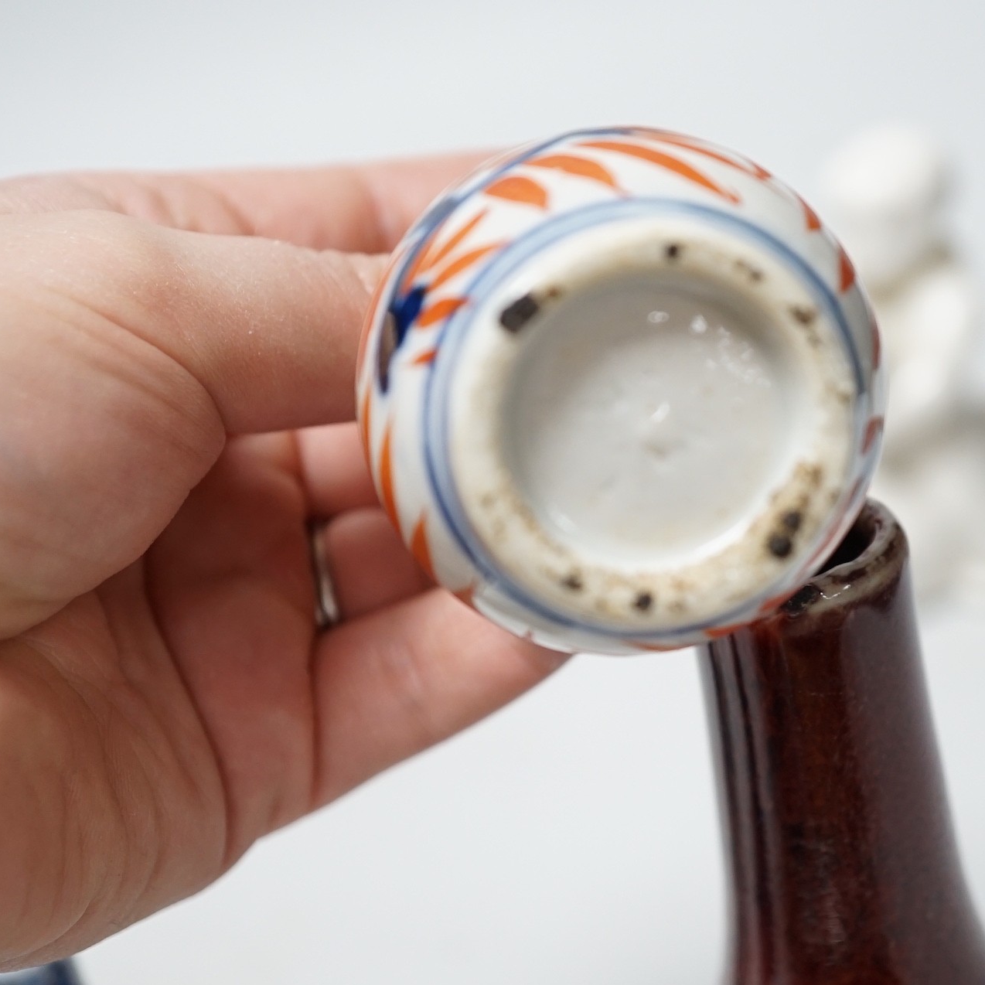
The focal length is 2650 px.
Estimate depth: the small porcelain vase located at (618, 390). 27 cm
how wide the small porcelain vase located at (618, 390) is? 5 cm
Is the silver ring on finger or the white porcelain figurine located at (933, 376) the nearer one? The silver ring on finger
